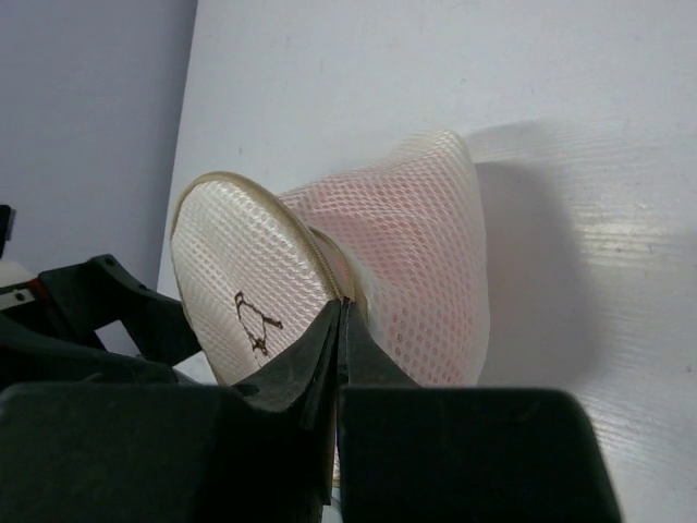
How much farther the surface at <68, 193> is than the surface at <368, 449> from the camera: 61.1 centimetres.
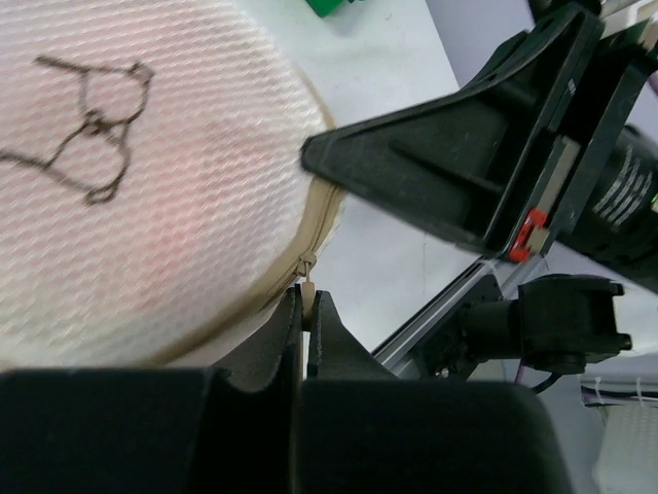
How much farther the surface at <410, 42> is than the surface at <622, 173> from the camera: 38.1 centimetres.
